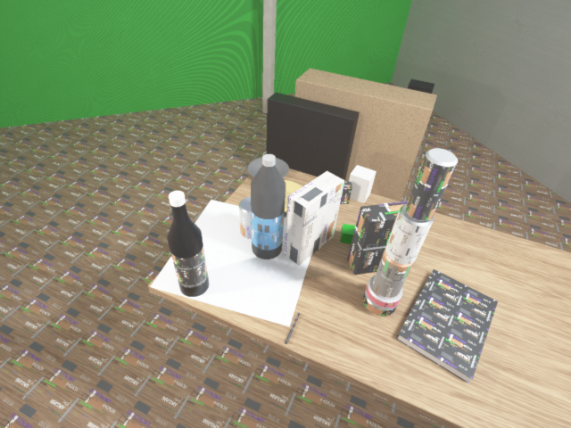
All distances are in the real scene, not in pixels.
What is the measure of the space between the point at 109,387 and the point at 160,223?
1.09m

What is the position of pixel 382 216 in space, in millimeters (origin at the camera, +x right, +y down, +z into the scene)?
(234, 5, 850)

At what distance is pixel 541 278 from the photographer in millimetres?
994

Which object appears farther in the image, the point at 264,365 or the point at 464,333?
the point at 264,365

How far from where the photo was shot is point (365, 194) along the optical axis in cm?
117.6

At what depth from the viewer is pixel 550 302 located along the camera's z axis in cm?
93.4

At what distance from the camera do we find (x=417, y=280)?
0.97 metres

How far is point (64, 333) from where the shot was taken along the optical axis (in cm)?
179.2

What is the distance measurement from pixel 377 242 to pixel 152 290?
59.6 centimetres

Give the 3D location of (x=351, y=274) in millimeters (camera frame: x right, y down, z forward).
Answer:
(183, 166, 971)

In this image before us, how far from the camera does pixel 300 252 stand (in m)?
0.95

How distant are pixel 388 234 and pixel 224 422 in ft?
3.91

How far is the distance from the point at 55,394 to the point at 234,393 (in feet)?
2.61

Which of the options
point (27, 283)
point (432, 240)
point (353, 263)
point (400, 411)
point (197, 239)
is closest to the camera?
point (197, 239)

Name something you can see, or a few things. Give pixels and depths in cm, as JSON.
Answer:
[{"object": "box", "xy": [311, 217], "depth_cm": 88.6}, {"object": "bottle", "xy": [186, 250], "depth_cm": 77.2}, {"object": "cube", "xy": [347, 233], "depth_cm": 103.1}, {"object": "can", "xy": [390, 276], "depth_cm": 78.3}]

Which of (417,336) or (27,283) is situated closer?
(417,336)

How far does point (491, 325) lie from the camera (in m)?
0.88

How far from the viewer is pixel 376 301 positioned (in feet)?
2.76
